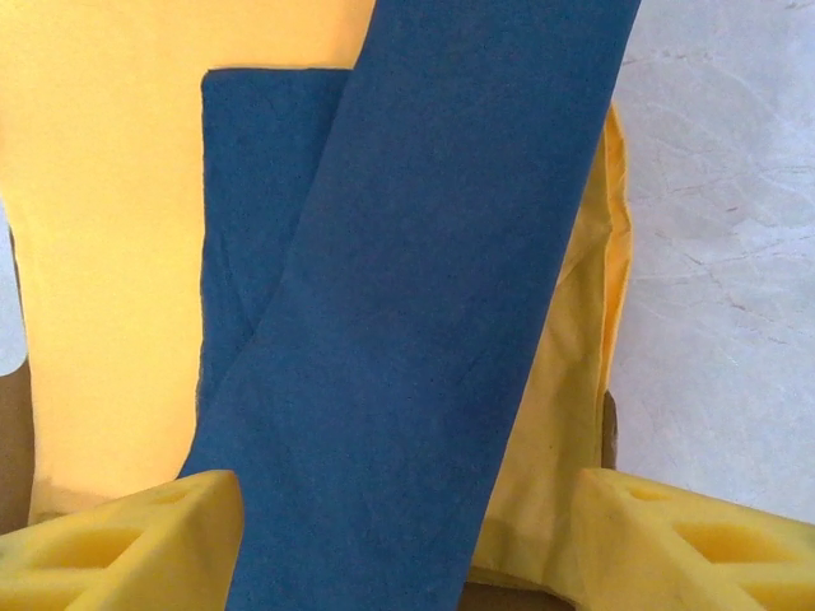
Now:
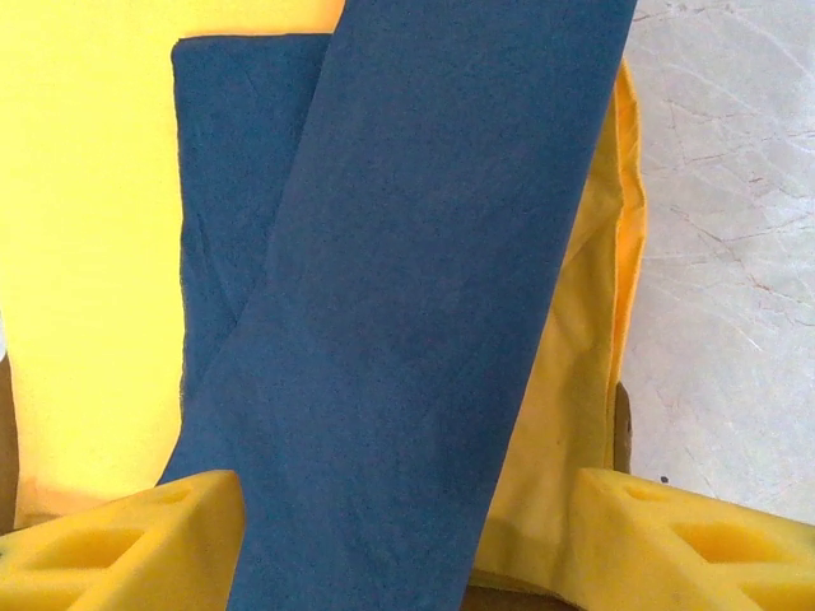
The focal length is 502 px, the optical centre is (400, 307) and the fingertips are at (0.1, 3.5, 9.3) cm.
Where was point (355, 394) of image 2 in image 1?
[366, 397]
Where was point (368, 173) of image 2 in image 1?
[383, 198]
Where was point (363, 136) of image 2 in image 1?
[379, 163]
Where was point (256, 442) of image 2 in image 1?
[270, 443]
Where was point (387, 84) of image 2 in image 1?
[403, 116]
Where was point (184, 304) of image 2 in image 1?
[202, 314]
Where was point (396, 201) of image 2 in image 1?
[409, 223]
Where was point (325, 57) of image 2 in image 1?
[344, 90]
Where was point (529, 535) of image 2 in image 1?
[523, 533]
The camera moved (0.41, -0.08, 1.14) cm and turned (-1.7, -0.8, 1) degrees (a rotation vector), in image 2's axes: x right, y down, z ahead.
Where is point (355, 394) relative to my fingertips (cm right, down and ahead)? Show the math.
Same point in image 1: (366, 397)
Lens distortion: small
Corrected for the turn = (366, 397) rotated by (1.7, 0.8, -1) degrees = (375, 382)
Shift in x = 375 - 355 = 20 px
Pixels from centre = 375 - 400 = -25 px
Depth = (focal length · move right - pixels from centre · move ahead) / shift = (502 · 0.41 - (-25) · 1.14) / 20 = (205.82 - (-28.5)) / 20 = 234.32 / 20 = 11.7 cm
Right of the camera = (x - centre x) · depth / focal length = (355 - 400) · 11.7 / 502 = -1.0 cm
Down from the camera = (y - centre y) · depth / focal length = (394 - 307) · 11.7 / 502 = 2.0 cm
Offset = (right, down, depth) - fingertips = (-1.0, 2.0, 11.7) - (0.1, 3.5, 9.3) = (-1.1, -1.5, 2.4) cm
Would the fingertips close on that exact spot? no
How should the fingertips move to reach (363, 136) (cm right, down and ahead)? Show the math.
Same point in image 1: (379, 163)
Lens distortion: small
Corrected for the turn = (379, 163) rotated by (1.7, 0.8, -1) degrees = (383, 147)
Shift in x = 383 - 363 = 20 px
Pixels from centre = 383 - 400 = -17 px
Depth = (focal length · move right - pixels from centre · move ahead) / shift = (502 · 0.41 - (-17) · 1.14) / 20 = (205.82 - (-19.38)) / 20 = 225.2 / 20 = 11.3 cm
Right of the camera = (x - centre x) · depth / focal length = (363 - 400) · 11.3 / 502 = -0.8 cm
Down from the camera = (y - centre y) · depth / focal length = (136 - 307) · 11.3 / 502 = -3.8 cm
Offset = (right, down, depth) - fingertips = (-0.8, -3.8, 11.3) - (0.1, 3.5, 9.3) = (-0.9, -7.3, 2.0) cm
Would the fingertips close on that exact spot? no
